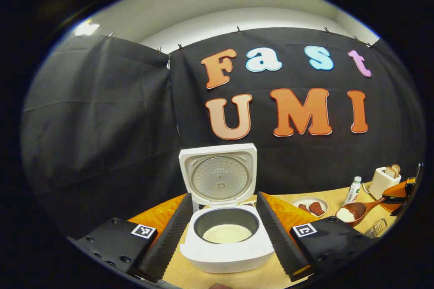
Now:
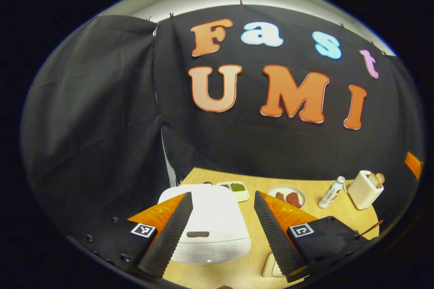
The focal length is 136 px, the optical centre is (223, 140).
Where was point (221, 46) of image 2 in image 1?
[230, 76]
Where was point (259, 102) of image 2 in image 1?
[271, 125]
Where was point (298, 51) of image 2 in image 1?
[296, 71]
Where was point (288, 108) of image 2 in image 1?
[298, 126]
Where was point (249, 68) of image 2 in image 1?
[258, 95]
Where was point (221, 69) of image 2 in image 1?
[233, 99]
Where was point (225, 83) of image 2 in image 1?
[239, 112]
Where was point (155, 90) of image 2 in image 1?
[176, 122]
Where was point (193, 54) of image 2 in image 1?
[208, 86]
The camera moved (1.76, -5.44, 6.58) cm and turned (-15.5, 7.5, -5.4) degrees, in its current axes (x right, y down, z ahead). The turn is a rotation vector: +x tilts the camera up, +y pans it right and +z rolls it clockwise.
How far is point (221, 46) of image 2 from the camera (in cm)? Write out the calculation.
Same point in image 1: (230, 76)
Lens distortion: too large to triangulate
Depth ≈ 57.5 cm
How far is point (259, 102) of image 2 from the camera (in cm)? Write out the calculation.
Same point in image 1: (271, 125)
Lens distortion: too large to triangulate
Depth ≈ 64.4 cm
